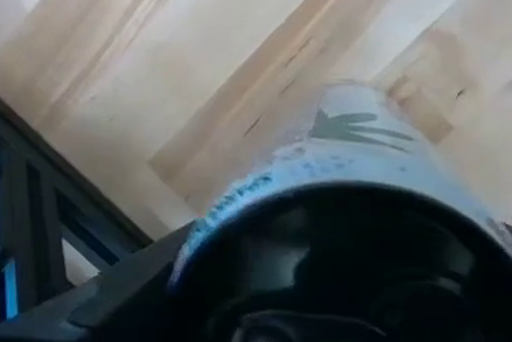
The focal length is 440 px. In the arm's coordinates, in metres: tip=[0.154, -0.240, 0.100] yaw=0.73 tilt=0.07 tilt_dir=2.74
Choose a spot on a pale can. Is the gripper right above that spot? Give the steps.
Pale can: pixel (337, 171)
Going straight down, the gripper lands at: (349, 239)
Offset right in the image ~ -0.005 m
Offset up in the image ~ 0.031 m
Image right, in the arm's axes = (cos(yaw), sin(yaw)) = (cos(0.73), sin(0.73)) = (0.745, 0.667)
Image up, in the arm's axes = (-sin(yaw), cos(yaw)) = (-0.667, 0.745)
Move = offset right * image right + offset up * image up = -0.005 * (0.745, 0.667) + 0.031 * (-0.667, 0.745) = (-0.024, 0.020) m
Goal = tip + move = (0.154, -0.240) + (-0.024, 0.020) = (0.130, -0.220) m
Length of the move = sqrt((-0.024)**2 + 0.020**2) = 0.031 m
Lined up (within 0.02 m)? 0.031 >= 0.02, so no
